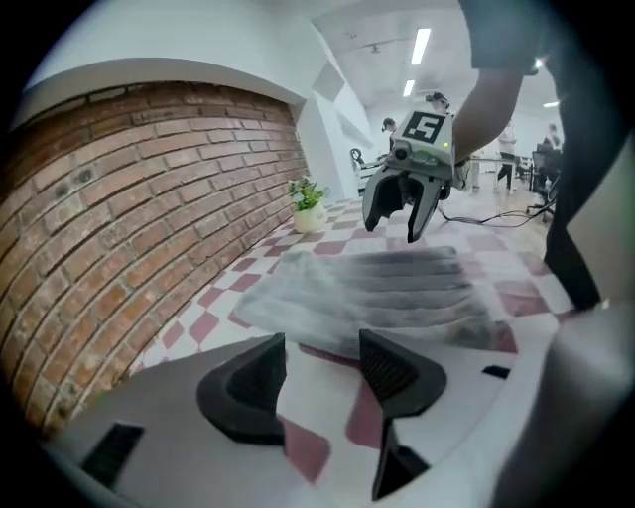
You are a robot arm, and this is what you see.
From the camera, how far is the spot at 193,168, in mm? 346 millimeters
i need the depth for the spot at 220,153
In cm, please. 42.0 centimeters
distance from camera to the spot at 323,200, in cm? 107.0 centimeters
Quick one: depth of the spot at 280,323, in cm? 21.2 centimeters
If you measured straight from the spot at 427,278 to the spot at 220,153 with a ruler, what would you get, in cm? 70.4 centimeters
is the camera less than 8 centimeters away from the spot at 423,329 no
